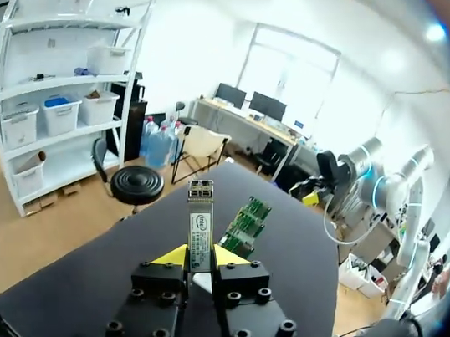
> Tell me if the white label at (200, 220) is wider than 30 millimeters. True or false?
False
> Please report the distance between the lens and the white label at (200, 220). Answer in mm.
I'd estimate 123 millimeters.
